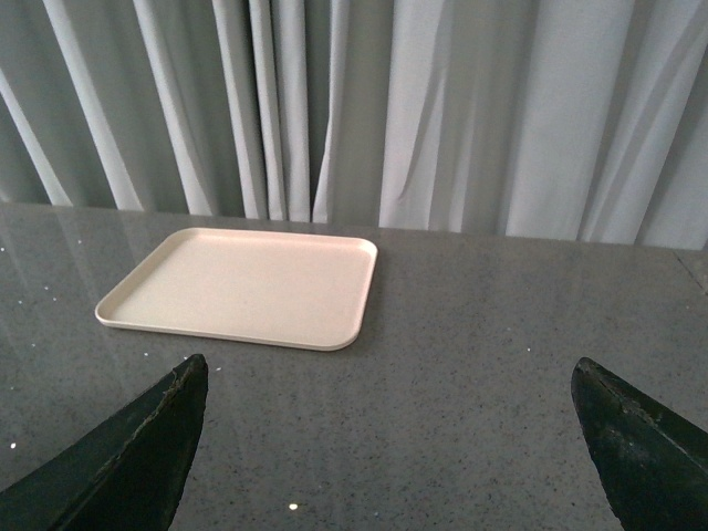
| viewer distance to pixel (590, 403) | 4 in |
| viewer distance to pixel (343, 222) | 28 in |
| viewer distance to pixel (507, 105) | 22 in |
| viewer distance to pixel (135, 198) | 29 in |
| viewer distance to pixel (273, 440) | 14 in |
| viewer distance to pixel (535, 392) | 16 in |
